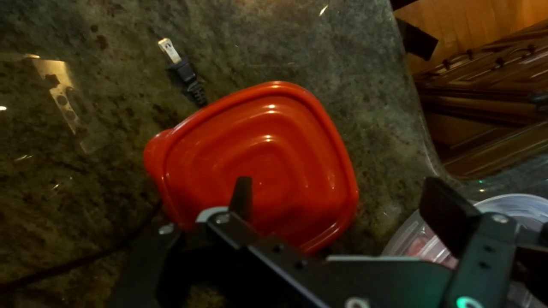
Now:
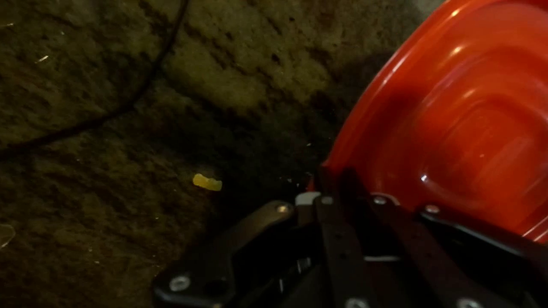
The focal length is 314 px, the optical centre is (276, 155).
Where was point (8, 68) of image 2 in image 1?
[13, 209]
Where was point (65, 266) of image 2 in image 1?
out of view
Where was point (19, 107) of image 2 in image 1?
[15, 246]
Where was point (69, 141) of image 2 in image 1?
[57, 279]
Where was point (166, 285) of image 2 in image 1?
on the gripper
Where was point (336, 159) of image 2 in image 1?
moved
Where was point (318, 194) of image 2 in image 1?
on the gripper
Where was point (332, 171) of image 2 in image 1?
on the gripper
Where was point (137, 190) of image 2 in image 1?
out of view
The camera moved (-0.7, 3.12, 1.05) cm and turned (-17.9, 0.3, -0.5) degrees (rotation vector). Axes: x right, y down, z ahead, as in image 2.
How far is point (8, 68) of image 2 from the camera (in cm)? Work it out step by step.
Match in image 1: (13, 209)
Lens distortion: small
Corrected for the turn = (13, 209) rotated by (17.9, -0.3, 0.5) degrees = (11, 108)
Shift in y = 108 − 68 = 40 px
Pixels from centre = 108 − 155 = -47 px
Depth = (focal length × move down − pixels from centre × move ahead) ÷ shift = (314 × 3.12 − (-47) × 1.05) ÷ 40 = (979.68 − (-49.35)) ÷ 40 = 1029.03 ÷ 40 = 25.7 cm
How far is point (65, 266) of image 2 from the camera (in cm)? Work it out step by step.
Match in image 1: out of view, so can't triangulate
Depth ≈ 38.1 cm
